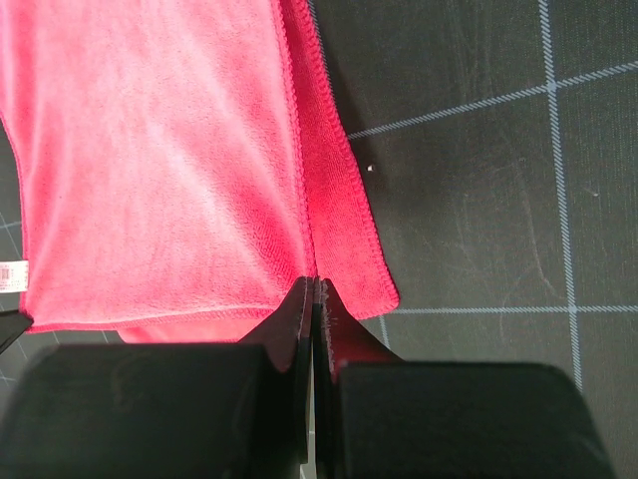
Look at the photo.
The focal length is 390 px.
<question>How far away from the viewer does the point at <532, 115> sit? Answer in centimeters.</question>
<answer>approximately 17.7cm</answer>
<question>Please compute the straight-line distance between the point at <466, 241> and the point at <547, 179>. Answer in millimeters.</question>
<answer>approximately 49mm</answer>
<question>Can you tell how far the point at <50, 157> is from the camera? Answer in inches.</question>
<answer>approximately 11.8in</answer>
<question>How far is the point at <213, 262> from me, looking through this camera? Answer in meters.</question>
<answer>approximately 0.235m</answer>
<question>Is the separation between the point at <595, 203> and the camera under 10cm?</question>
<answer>no</answer>
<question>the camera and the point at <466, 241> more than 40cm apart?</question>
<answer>no</answer>
